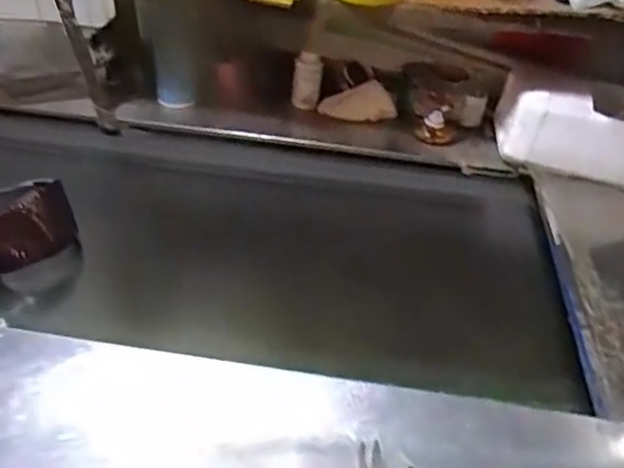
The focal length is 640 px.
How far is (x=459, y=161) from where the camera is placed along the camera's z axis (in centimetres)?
111.5

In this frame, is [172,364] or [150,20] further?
[150,20]

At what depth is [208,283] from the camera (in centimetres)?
100.7

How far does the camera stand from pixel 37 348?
67.1 centimetres

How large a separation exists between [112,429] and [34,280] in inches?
10.52

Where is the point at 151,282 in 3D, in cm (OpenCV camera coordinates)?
(-25.2, 7.6, 101.2)

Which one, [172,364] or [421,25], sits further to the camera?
[421,25]

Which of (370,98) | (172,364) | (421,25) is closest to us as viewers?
(172,364)

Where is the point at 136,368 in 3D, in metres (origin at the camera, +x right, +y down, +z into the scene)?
(-0.179, 0.137, 0.659)

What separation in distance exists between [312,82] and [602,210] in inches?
21.02

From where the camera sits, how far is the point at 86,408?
629 mm

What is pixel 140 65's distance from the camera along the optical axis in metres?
1.078

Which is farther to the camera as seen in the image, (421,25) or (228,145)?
(228,145)

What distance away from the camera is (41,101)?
3.504 ft

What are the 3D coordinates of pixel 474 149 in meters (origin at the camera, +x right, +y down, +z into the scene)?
(0.286, -0.148, 1.136)

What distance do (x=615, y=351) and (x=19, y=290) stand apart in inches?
28.47

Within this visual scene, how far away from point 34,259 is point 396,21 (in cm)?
60.7

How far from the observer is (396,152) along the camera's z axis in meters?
1.090

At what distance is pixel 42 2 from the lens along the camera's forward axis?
3.118 feet

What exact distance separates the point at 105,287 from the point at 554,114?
2.470 ft

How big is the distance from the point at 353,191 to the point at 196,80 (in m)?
0.352

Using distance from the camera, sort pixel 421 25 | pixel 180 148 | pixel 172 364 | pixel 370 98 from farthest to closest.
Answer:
pixel 370 98 > pixel 180 148 > pixel 421 25 > pixel 172 364

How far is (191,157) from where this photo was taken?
103.9cm
